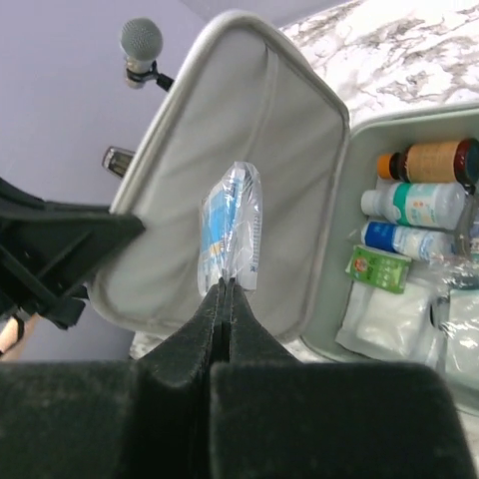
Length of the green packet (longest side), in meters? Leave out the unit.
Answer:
0.060
